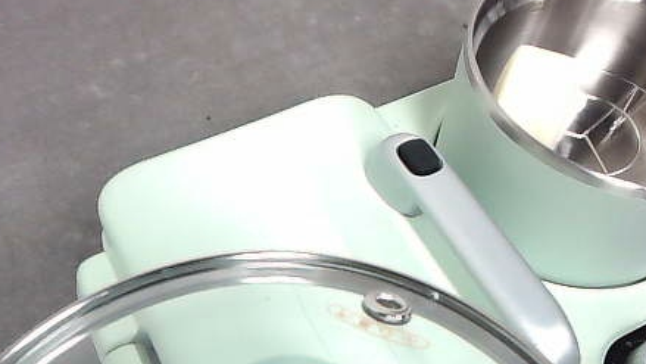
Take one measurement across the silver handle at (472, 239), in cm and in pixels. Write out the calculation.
Physical span ≈ 12.7 cm
Opposite edges: (381, 145), (577, 346)
Span in the image = sqrt((577 - 381)^2 + (346 - 145)^2) = 281 px
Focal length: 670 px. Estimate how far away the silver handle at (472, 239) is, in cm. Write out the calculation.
Distance = focal length * physical span / span in the image = 670 * 12.7 / 281 = 30.3 cm
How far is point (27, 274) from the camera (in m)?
0.417
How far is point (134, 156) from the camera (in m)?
0.467
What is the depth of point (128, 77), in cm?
50.5
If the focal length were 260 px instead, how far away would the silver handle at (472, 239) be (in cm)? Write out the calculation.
Distance = focal length * physical span / span in the image = 260 * 12.7 / 281 = 11.8 cm
